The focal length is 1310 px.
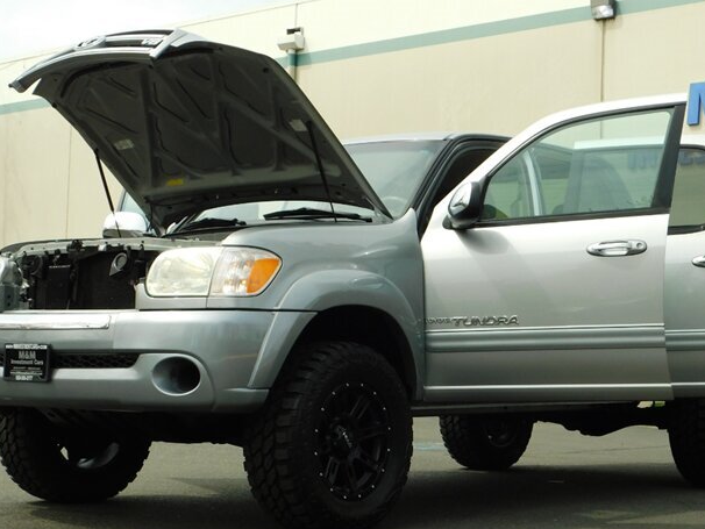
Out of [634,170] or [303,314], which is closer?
[303,314]

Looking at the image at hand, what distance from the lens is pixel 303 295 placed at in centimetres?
564

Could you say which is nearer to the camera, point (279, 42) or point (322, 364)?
point (322, 364)

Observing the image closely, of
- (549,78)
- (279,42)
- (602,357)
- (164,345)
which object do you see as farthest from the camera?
(279,42)

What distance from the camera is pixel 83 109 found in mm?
6688

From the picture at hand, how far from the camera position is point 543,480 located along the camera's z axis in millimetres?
8505

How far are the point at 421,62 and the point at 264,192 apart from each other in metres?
19.5

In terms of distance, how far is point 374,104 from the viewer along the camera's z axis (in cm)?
2684

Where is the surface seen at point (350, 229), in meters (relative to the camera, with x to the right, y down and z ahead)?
(-0.01, -0.16, 6.09)

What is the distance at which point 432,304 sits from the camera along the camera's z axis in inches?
253

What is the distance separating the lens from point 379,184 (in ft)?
22.7

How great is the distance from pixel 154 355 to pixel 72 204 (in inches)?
1139

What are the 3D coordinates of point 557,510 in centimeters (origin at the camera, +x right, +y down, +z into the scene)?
(108, 130, 689)

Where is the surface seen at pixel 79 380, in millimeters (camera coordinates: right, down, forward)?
(-1147, 490, 5553)

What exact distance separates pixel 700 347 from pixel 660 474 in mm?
2407

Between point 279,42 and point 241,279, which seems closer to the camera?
point 241,279

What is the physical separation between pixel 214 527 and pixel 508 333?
1689 mm

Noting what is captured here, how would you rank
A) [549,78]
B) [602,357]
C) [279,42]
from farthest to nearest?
[279,42] > [549,78] > [602,357]

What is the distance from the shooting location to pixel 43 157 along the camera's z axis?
3438 centimetres

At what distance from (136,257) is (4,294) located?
78 cm

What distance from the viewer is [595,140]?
22.0 feet

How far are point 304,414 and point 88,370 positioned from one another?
0.92m

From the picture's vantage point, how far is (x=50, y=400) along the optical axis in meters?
5.68
